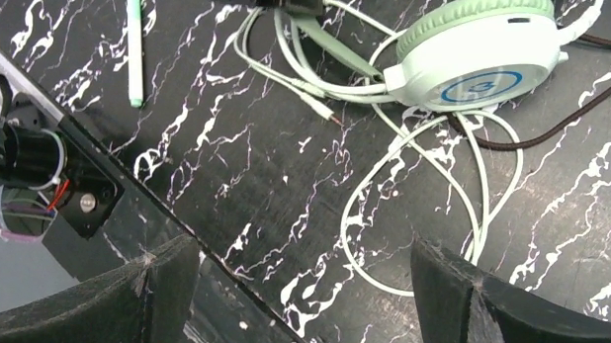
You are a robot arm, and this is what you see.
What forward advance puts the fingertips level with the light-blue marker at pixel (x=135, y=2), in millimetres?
roughly 365 mm

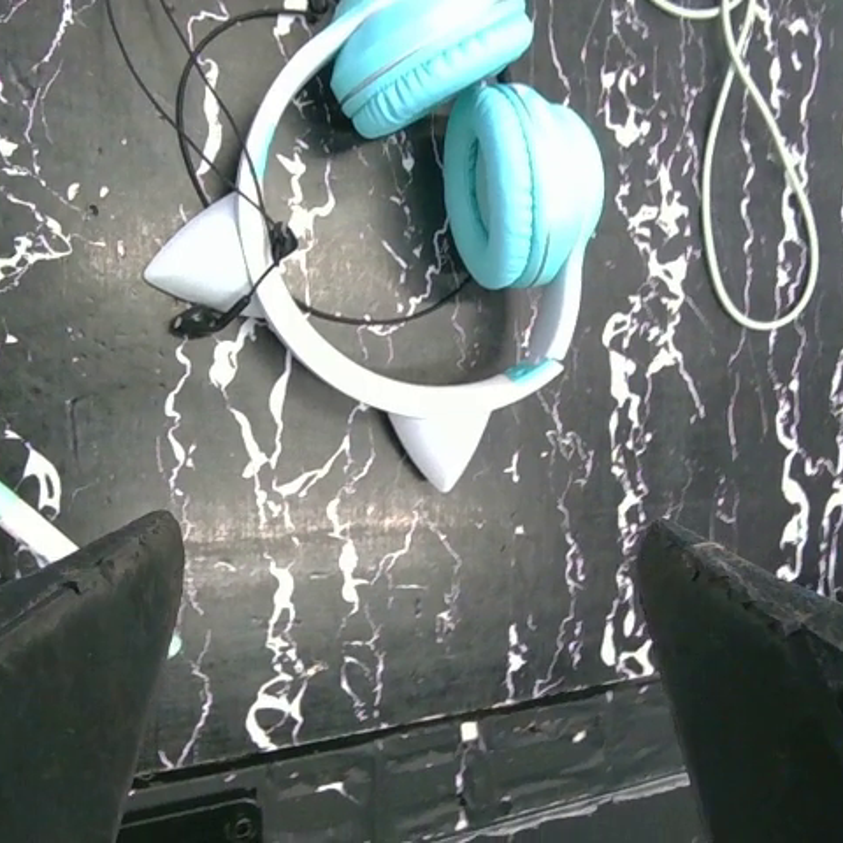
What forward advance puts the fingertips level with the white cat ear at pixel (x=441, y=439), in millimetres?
roughly 142 mm

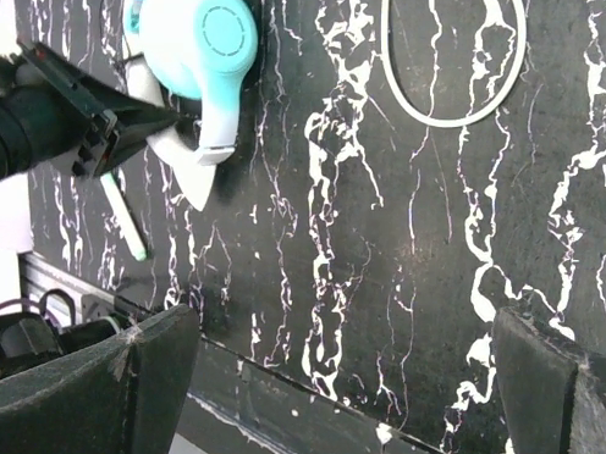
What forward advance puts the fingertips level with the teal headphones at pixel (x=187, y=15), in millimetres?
roughly 277 mm

